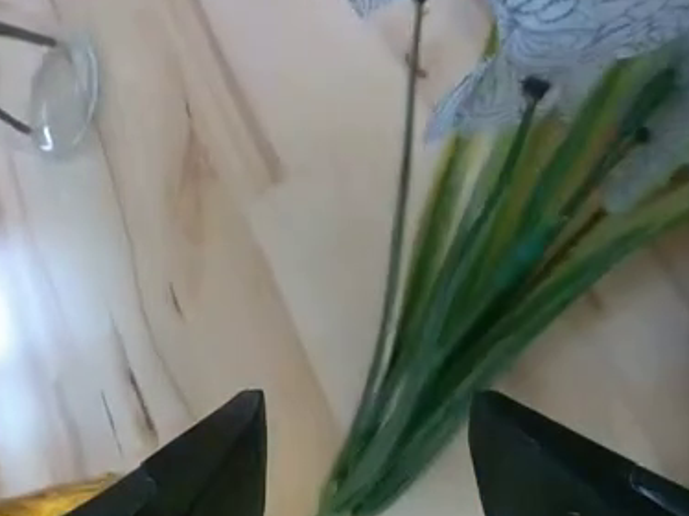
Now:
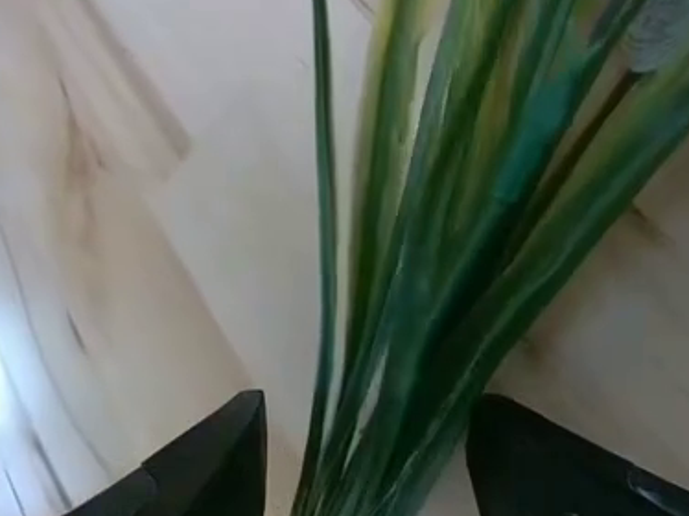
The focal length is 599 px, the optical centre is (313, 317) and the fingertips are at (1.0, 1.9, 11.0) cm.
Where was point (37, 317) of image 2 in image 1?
[143, 279]
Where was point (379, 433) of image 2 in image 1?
[400, 409]
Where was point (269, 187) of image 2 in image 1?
[341, 220]
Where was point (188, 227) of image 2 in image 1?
[274, 235]
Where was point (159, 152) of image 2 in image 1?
[258, 174]
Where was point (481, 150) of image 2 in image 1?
[492, 248]
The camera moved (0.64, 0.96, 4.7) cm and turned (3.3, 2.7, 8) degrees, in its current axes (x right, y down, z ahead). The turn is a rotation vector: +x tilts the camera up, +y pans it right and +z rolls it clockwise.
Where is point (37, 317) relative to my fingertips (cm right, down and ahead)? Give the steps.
Same point in image 1: (143, 279)
Lens distortion: small
Without the rotation = (143, 279) rotated by (-3.3, -2.7, -8) degrees = (111, 339)
Disparity in x = 111 − 37 = 74 px
Pixels from centre = 111 − 313 = -202 px
Depth = (focal length × move right − pixels from centre × move ahead) ÷ disparity = (599 × 0.64 − (-202) × 4.7) ÷ 74 = (383.36 − (-949.4)) ÷ 74 = 1332.76 ÷ 74 = 18.0 cm
Right of the camera = (x − centre x) × depth ÷ focal length = (37 − 313) × 18.0 ÷ 599 = -8.3 cm
Down from the camera = (y − centre y) × depth ÷ focal length = (317 − 317) × 18.0 ÷ 599 = 0.0 cm
From the fingertips = (right, down, depth) − fingertips = (-8.3, 0.0, 18.0) − (1.0, 1.9, 11.0) = (-9.3, -1.9, 7.0) cm
Would closing now pinch that exact spot? no
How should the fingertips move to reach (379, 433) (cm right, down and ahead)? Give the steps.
Same point in image 1: (400, 409)
Lens distortion: small
Without the rotation = (400, 409) rotated by (-3.3, -2.7, -8) degrees = (387, 433)
Disparity in x = 387 − 379 = 8 px, too small to triangulate
Estimated depth ≈ 10.7 cm
Right of the camera = (x − centre x) × depth ÷ focal length = (379 − 313) × 10.7 ÷ 599 = 1.2 cm
Down from the camera = (y − centre y) × depth ÷ focal length = (433 − 317) × 10.7 ÷ 599 = 2.1 cm
From the fingertips = (right, down, depth) − fingertips = (1.2, 2.1, 10.7) − (1.0, 1.9, 11.0) = (0.2, 0.2, -0.3) cm
Would closing now pinch that exact spot? yes
